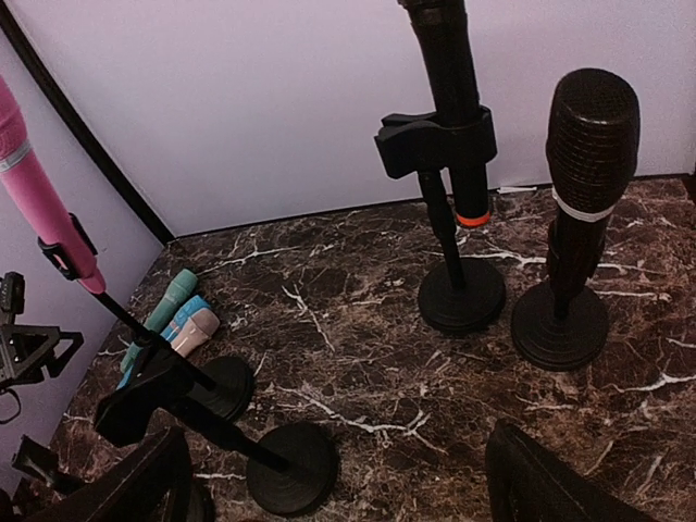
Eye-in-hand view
sensor-to-point [218, 99] distance ... 58.9 cm
estimated depth of point [648, 300] ... 31.7 cm
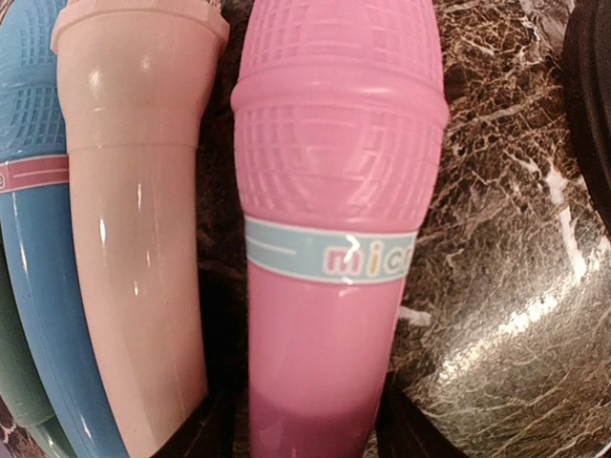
sensor-to-point [75, 207] distance ... 7.0 cm
estimated depth of point [221, 132] ... 9.6 cm
